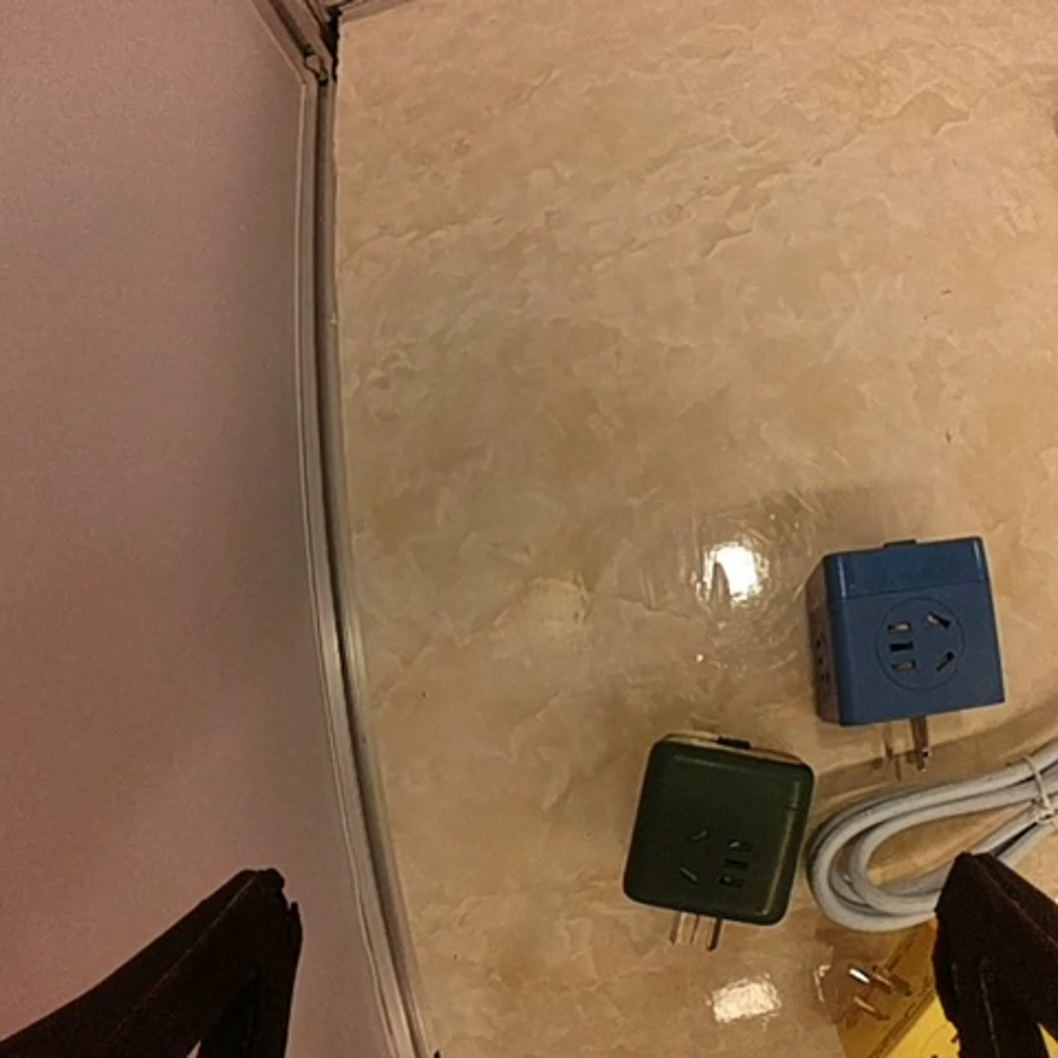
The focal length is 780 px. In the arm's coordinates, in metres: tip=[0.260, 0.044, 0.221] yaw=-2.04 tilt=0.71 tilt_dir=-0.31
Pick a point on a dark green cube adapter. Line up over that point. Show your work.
Dark green cube adapter: at (717, 829)
Spot straight below the gripper: (678, 799)
Offset right in the image ~ 0.013 m
Offset up in the image ~ -0.010 m
Image right, in the arm's axes = (cos(yaw), sin(yaw)) = (cos(-2.04), sin(-2.04)) = (-0.452, -0.892)
Image up, in the arm's axes = (-sin(yaw), cos(yaw)) = (0.892, -0.452)
Move = offset right * image right + offset up * image up = 0.013 * (-0.452, -0.892) + (-0.010) * (0.892, -0.452) = (-0.015, -0.007) m
Goal = tip + move = (0.260, 0.044) + (-0.015, -0.007) = (0.245, 0.037) m
Length of the move = sqrt((-0.015)**2 + (-0.007)**2) = 0.017 m
Lined up already (within 0.02 m)? 0.017 < 0.02, so yes
